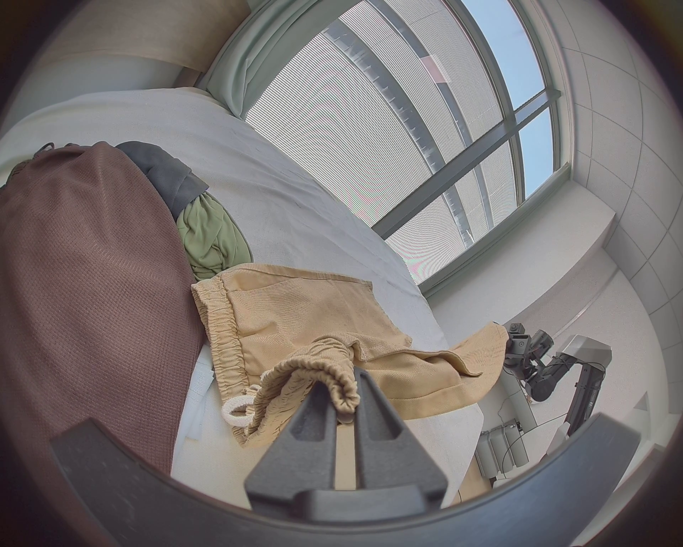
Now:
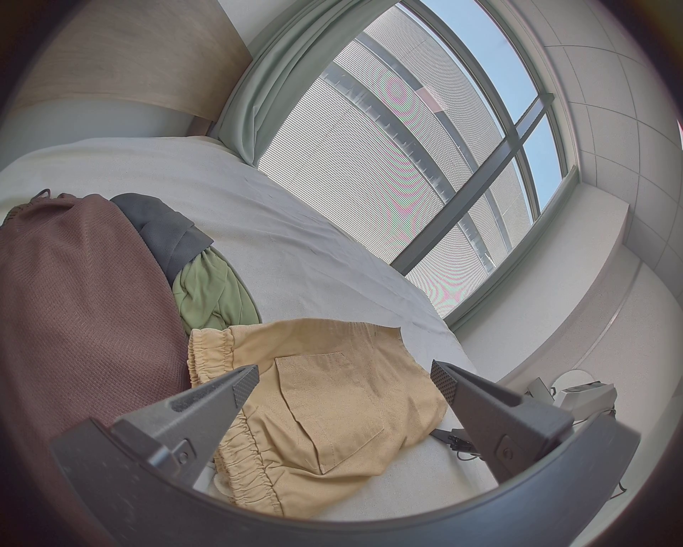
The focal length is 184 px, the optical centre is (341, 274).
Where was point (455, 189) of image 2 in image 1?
[445, 161]
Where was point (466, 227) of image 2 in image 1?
[452, 202]
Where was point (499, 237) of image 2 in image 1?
[483, 216]
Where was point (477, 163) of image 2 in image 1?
[471, 140]
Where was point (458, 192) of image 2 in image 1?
[447, 164]
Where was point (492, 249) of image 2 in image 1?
[474, 226]
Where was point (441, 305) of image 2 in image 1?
[415, 273]
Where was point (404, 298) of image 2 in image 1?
[382, 259]
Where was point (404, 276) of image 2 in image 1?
[384, 240]
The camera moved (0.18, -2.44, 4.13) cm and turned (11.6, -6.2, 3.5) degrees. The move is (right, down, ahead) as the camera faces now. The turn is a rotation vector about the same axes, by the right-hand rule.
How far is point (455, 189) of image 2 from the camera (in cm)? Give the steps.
In image 1: (445, 161)
Lens distortion: too large to triangulate
Estimated depth ≈ 125.8 cm
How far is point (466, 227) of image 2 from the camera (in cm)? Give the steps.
In image 1: (452, 202)
Lens distortion: too large to triangulate
Estimated depth ≈ 134.3 cm
